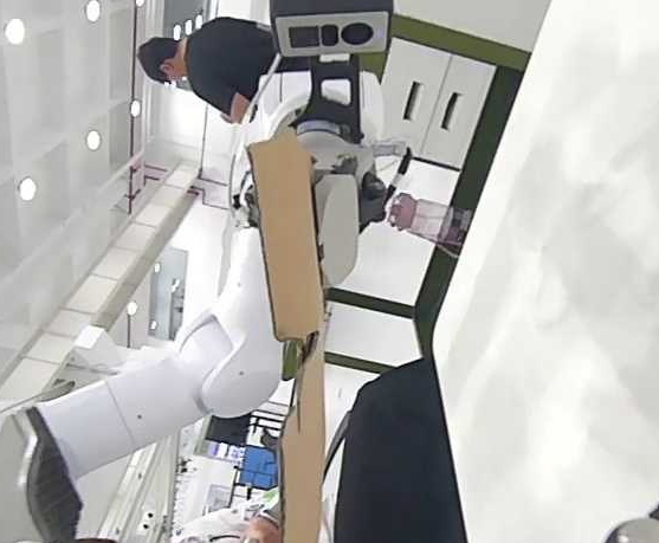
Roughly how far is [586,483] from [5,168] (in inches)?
242.79

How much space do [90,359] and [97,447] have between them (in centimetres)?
571.0

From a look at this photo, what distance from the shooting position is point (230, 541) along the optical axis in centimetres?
105.1

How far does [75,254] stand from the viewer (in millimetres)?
6533

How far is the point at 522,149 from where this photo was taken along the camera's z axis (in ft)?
1.887

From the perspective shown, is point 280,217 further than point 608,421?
No

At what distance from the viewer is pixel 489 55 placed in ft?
2.887

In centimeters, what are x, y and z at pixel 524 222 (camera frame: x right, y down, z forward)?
(18.1, -4.7, 52.6)

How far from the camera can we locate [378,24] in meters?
0.326

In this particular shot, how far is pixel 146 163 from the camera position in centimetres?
739.3

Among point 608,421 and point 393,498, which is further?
point 393,498

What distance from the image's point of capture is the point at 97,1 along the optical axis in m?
6.227

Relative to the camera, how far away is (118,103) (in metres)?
6.937

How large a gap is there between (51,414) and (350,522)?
0.510 meters

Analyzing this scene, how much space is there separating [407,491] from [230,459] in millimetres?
4820

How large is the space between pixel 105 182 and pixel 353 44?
720.1cm

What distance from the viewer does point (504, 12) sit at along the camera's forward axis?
1441mm

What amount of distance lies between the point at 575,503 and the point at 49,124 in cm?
661.1

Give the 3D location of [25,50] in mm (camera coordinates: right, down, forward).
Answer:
(-2782, -2024, 5559)

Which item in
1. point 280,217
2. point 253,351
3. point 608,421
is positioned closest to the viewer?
point 280,217

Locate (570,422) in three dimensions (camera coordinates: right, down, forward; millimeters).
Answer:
(166, 101, 367)

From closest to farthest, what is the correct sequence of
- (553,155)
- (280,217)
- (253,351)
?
(280,217)
(553,155)
(253,351)
